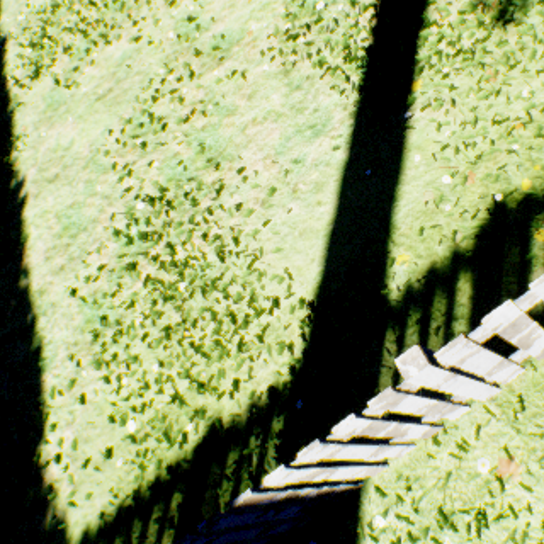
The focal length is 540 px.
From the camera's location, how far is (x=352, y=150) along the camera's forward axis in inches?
191

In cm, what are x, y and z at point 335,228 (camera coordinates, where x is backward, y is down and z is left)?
(-474, -40, -58)

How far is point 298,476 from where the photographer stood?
10.3 ft

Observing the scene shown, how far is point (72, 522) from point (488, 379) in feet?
13.8

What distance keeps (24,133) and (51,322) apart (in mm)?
3563

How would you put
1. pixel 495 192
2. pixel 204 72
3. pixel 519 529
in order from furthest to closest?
pixel 204 72, pixel 495 192, pixel 519 529

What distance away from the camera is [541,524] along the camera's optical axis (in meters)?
3.20

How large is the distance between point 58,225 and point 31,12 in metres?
5.15

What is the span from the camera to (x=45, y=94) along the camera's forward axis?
881 cm

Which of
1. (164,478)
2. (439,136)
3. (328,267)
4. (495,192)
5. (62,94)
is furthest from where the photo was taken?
(62,94)

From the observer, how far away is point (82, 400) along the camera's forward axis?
19.8 feet

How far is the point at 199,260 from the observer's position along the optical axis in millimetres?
5629

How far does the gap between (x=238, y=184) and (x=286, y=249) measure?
104cm

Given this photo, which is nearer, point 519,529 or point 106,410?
point 519,529

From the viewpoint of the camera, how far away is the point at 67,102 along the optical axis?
8.31m

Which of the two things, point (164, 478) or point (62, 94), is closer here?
point (164, 478)

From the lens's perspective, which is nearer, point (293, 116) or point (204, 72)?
point (293, 116)

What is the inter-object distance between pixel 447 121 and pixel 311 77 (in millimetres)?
1745

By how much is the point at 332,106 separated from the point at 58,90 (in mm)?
5285

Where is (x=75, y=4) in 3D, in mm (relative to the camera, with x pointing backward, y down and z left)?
(-9233, -4583, 3287)

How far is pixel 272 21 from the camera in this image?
605 cm

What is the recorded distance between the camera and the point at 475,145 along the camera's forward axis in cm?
410

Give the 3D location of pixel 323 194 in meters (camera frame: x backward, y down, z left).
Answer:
(-4.92, -0.73, -0.49)
